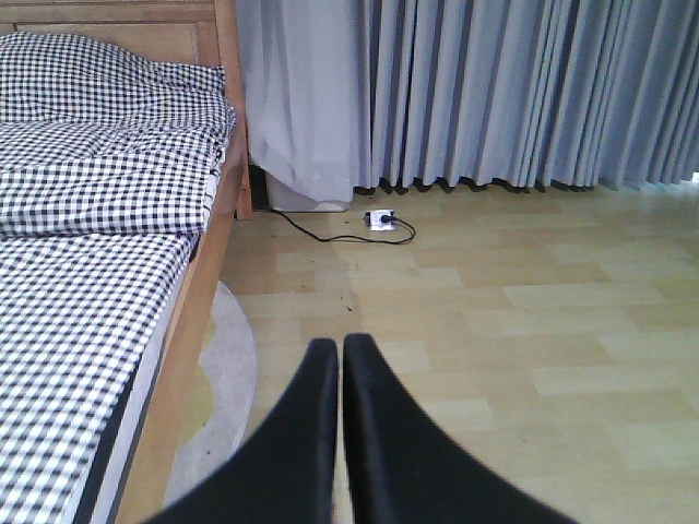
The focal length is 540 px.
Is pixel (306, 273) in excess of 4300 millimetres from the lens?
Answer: no
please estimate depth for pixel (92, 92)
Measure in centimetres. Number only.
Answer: 161.8
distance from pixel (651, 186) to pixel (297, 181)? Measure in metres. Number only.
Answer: 1.626
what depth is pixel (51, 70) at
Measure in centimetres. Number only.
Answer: 159.2
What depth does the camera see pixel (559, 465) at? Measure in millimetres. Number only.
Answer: 1195
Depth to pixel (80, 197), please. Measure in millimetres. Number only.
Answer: 1055
